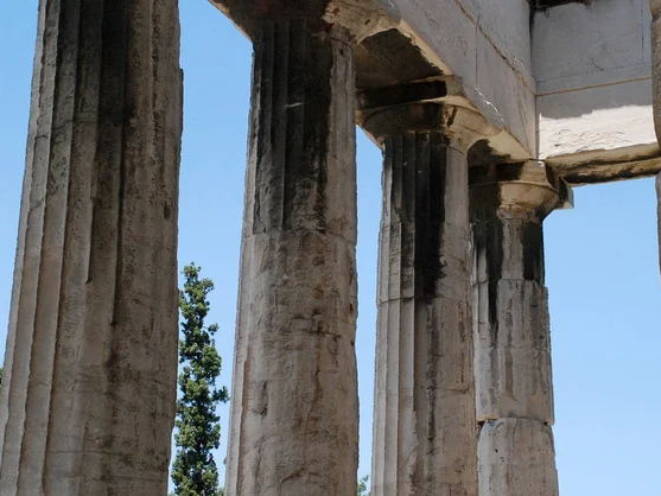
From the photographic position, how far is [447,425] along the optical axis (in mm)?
19024

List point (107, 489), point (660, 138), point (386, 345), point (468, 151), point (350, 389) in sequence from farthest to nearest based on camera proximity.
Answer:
1. point (468, 151)
2. point (386, 345)
3. point (350, 389)
4. point (107, 489)
5. point (660, 138)

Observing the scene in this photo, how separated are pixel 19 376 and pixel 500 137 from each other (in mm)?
13633

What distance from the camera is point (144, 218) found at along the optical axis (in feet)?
38.5

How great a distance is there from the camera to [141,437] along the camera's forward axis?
438 inches

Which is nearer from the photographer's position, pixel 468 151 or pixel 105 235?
pixel 105 235

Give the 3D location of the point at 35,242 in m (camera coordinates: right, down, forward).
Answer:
(-2.73, -0.05, 11.61)

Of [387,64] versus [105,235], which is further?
[387,64]

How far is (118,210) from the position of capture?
11.6 meters

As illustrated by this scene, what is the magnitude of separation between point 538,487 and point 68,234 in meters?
13.7

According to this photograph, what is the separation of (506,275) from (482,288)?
1.71 ft

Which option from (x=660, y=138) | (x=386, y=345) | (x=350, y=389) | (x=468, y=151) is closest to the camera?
(x=660, y=138)

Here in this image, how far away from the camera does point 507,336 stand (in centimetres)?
2381

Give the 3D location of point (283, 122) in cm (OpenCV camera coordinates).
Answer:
(-62, -164, 1646)

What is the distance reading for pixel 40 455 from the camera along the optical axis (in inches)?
421

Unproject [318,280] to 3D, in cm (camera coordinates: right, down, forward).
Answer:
(-15, 41, 1564)

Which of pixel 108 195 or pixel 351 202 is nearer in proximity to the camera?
pixel 108 195

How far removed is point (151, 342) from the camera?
37.7ft

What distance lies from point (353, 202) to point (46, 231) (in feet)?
18.8

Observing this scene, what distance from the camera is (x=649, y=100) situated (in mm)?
23584

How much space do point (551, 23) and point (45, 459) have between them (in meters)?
16.9

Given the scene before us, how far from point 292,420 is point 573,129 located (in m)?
11.3

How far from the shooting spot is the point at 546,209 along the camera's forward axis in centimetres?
2511
